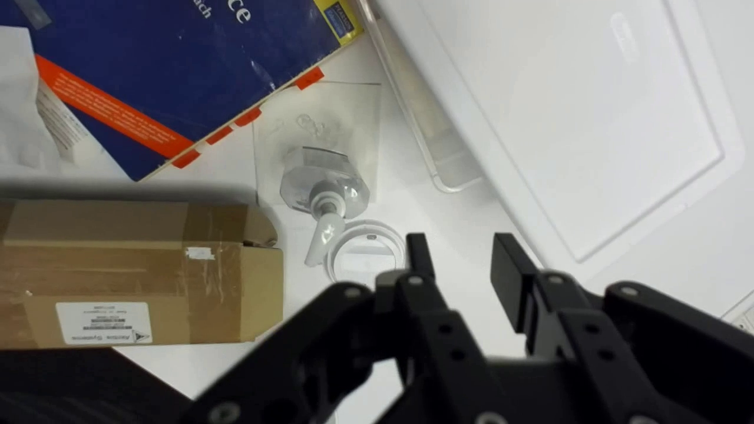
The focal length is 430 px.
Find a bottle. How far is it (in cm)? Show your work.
Location: (323, 187)
Edge pixels: (296, 210), (365, 185)
Size in pixels = √((365 − 296)² + (210 − 185)²) = 73 px
Physical size ≈ 5.9 cm
Distance = focal length × physical size / size in pixels = 430 × 5.9 / 73 = 34.8 cm
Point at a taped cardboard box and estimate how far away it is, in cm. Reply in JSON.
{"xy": [129, 272], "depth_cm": 39.0}
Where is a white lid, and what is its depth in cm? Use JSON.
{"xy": [577, 84], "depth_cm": 33.4}
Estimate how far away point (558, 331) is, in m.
0.101
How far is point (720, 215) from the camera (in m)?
0.548
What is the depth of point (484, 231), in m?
0.502
